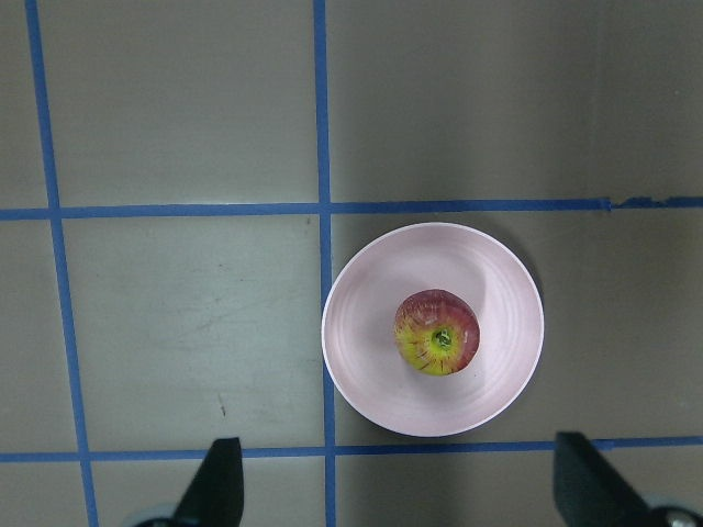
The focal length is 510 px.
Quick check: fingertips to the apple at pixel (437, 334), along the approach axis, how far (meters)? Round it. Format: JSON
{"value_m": 0.25}
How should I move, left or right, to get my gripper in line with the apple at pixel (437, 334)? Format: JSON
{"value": "right"}
